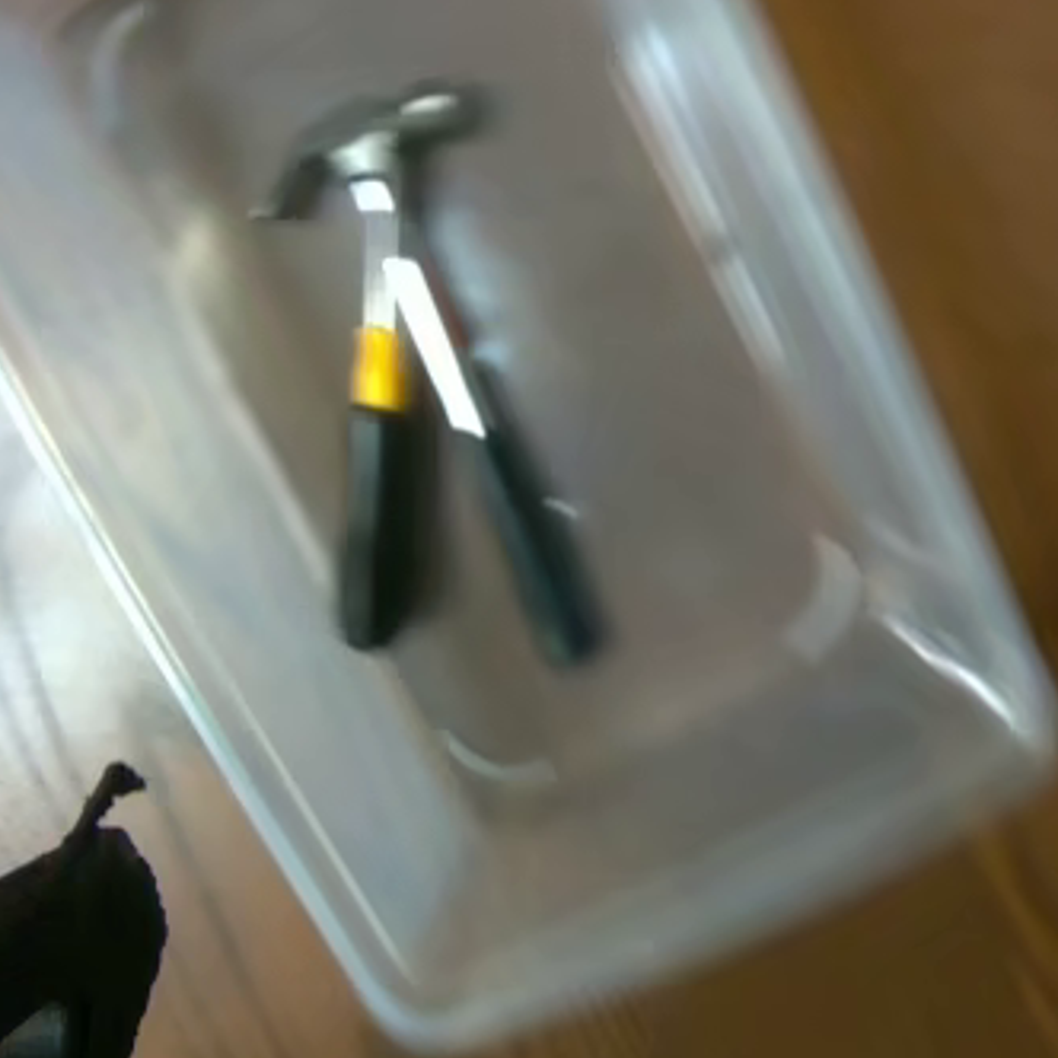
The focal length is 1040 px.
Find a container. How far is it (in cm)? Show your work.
Location: (543, 826)
Opposite edges: (99, 553), (811, 135)
Apparent size = sqrt((811 - 99)**2 + (553 - 135)**2) = 826 px
Actual size ~ 26.4 cm
Depth = focal length * actual size / apparent size = 1040 * 26.4 / 826 = 33.2 cm
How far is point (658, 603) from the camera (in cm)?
34.5
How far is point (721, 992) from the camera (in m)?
0.37
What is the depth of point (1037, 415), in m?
0.34
